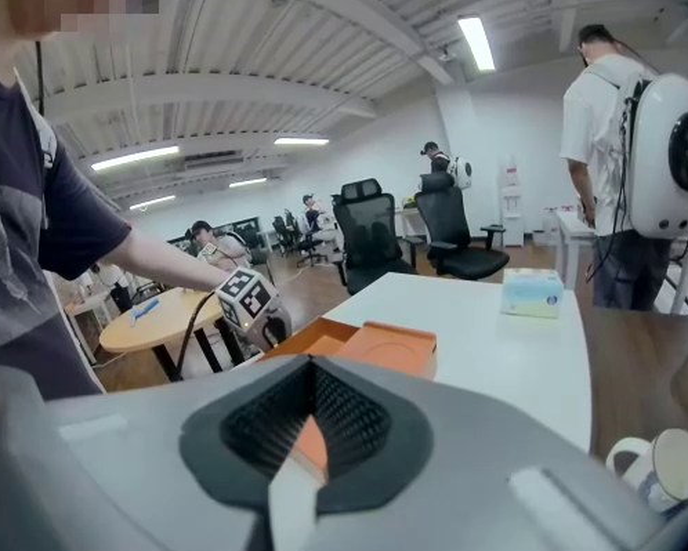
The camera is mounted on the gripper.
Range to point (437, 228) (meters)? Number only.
1.492
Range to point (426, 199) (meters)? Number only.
1.459
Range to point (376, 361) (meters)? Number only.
0.318
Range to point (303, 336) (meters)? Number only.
0.452
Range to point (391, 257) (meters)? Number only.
1.507
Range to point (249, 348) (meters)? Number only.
1.515
